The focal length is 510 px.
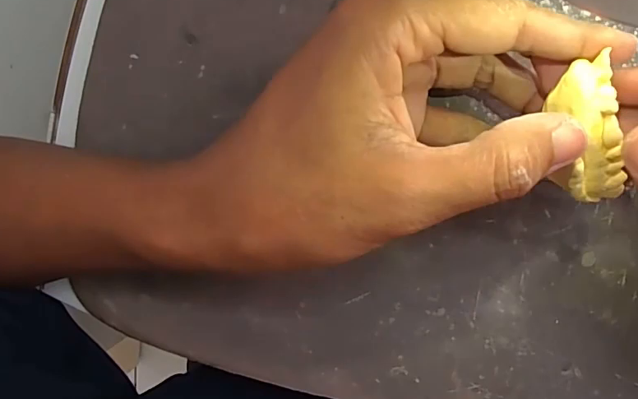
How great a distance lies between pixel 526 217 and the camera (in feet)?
0.658

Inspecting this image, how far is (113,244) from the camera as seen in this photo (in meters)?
0.163

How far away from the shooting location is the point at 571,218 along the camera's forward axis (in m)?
0.197

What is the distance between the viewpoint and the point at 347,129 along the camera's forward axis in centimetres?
13.2

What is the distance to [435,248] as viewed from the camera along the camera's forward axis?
208 mm

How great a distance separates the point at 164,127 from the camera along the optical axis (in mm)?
222

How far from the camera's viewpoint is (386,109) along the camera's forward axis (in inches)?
5.42

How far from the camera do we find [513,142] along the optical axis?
0.409 ft

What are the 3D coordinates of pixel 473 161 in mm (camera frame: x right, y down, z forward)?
(40, -10, 126)

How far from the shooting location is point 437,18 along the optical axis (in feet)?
0.430

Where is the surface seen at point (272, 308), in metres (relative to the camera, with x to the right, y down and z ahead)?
(-0.022, 0.049, 0.223)

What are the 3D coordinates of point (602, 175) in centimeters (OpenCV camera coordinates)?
(9.1, -0.6, 14.5)
